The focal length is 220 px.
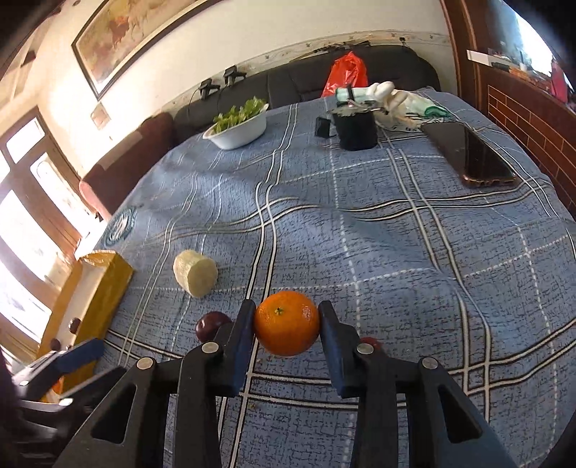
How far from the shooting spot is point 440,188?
0.171 metres

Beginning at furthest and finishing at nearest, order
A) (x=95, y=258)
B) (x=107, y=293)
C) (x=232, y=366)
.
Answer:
(x=95, y=258) > (x=107, y=293) > (x=232, y=366)

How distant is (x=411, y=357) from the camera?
0.105m

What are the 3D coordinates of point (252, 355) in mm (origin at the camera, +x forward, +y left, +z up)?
(141, 22, -75)

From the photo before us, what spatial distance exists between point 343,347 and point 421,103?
39.7 cm

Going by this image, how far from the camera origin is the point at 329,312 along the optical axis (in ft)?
0.339

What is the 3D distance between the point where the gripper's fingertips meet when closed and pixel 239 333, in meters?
0.046

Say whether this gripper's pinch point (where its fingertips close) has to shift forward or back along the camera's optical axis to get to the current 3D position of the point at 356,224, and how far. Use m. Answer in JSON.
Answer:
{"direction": "forward", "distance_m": 0.031}

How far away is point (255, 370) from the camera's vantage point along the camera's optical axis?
13.4cm

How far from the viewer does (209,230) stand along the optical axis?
24.5 cm

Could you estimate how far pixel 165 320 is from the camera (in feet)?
0.620

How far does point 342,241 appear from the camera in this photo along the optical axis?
0.155 meters

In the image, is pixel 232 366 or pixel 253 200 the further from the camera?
pixel 253 200

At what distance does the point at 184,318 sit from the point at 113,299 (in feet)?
0.452

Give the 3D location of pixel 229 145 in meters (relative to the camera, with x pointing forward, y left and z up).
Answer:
(0.395, 0.109, 0.204)

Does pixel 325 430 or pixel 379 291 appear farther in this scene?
pixel 379 291

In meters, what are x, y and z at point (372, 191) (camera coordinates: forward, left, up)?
(0.203, -0.087, 0.057)

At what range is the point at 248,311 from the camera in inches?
4.09

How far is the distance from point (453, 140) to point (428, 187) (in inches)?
4.01

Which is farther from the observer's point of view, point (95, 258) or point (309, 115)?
point (309, 115)

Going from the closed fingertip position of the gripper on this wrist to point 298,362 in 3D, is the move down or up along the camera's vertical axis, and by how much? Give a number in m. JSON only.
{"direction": "down", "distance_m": 0.037}

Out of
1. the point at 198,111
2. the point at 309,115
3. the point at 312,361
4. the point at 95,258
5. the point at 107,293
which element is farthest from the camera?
the point at 198,111

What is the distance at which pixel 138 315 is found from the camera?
0.677 feet

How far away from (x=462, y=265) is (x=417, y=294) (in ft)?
0.165

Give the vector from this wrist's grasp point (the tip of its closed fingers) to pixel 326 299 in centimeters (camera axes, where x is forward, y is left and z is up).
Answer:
(2.4, -2.9, 0.0)

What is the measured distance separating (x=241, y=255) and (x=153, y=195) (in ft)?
1.178

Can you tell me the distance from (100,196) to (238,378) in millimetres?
1504
